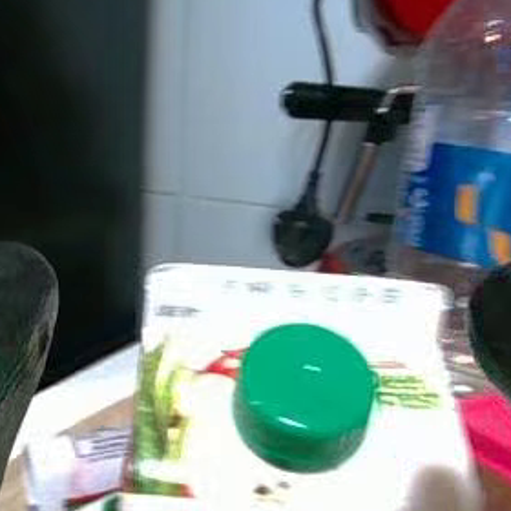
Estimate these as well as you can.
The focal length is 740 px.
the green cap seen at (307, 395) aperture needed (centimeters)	2.6
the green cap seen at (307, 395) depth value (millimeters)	139
